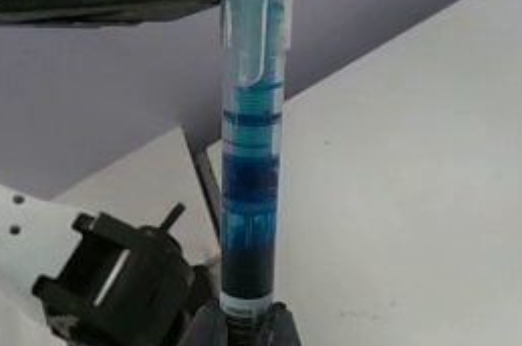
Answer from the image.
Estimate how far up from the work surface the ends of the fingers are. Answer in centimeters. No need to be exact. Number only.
31
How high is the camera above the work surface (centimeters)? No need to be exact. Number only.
42
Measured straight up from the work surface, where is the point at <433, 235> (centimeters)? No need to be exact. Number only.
0
